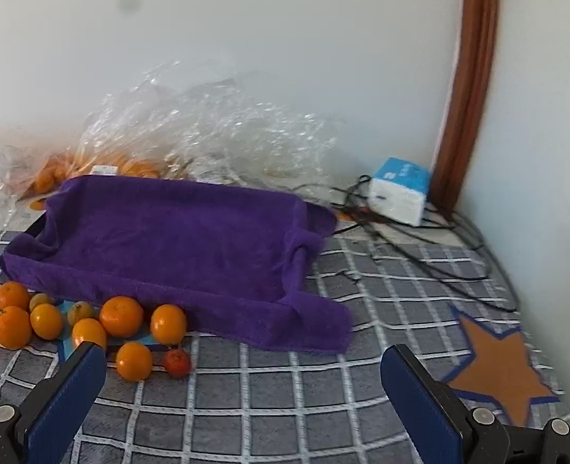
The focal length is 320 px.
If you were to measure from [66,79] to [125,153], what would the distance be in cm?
20.4

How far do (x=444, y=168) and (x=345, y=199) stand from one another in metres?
0.255

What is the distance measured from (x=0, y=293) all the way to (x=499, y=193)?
725mm

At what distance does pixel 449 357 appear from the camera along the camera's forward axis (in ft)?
0.901

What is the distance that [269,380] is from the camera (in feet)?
0.796

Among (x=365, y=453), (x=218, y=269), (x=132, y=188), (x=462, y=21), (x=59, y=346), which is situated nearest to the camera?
(x=365, y=453)

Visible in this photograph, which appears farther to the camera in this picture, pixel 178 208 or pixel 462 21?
pixel 462 21

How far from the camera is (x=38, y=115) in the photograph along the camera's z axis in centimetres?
46.1

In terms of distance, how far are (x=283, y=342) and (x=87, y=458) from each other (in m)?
0.187

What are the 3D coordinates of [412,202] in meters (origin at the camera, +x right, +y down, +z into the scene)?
(0.194, -0.047, 0.463)

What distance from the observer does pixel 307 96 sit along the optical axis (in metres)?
0.533

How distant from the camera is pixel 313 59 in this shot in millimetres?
499

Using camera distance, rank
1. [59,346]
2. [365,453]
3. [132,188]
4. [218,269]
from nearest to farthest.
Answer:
[365,453] < [59,346] < [218,269] < [132,188]

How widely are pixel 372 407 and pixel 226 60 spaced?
52.4cm

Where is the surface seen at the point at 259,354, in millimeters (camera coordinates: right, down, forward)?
(-20, 105, 263)

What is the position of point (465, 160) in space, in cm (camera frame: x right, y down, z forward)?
(36.3, -14.5, 56.5)

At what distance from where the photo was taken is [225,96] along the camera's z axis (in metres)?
0.492

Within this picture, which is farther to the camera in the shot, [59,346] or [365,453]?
[59,346]

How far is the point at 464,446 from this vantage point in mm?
56

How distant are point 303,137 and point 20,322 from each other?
0.417 m

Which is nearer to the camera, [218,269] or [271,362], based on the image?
[271,362]

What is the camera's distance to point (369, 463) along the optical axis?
185 millimetres

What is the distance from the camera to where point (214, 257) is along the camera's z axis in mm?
353
